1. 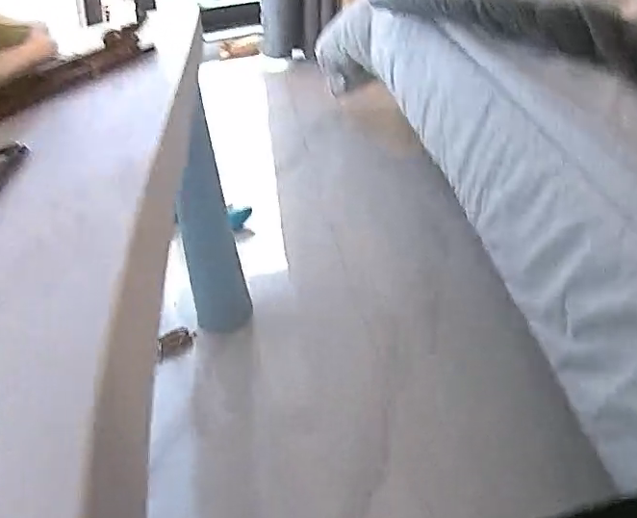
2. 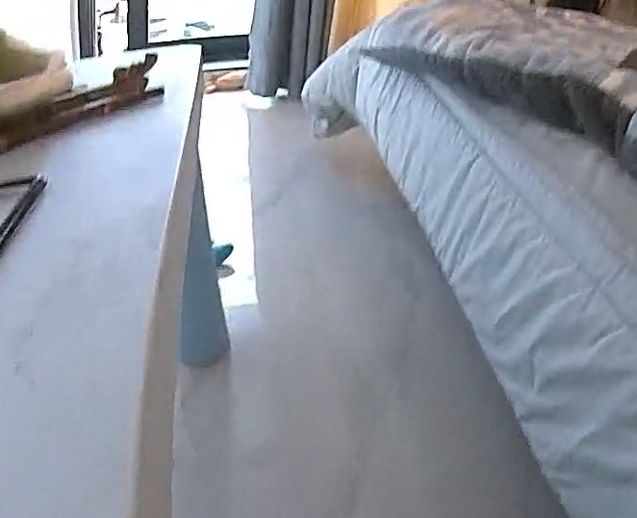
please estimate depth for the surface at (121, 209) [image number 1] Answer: 0.269 m
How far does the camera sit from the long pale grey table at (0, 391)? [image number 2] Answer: 0.216 m
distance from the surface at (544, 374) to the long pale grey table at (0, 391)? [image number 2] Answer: 0.438 m
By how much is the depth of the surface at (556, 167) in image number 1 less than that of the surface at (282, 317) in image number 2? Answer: 0.475 m
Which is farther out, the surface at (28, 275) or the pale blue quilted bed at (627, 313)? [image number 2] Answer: the pale blue quilted bed at (627, 313)
